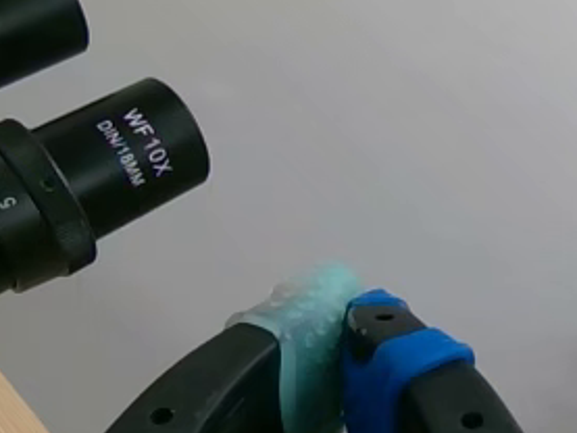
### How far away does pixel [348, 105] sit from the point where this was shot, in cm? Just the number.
99.9

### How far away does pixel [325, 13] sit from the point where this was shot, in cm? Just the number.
94.4

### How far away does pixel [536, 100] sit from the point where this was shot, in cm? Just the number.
98.2

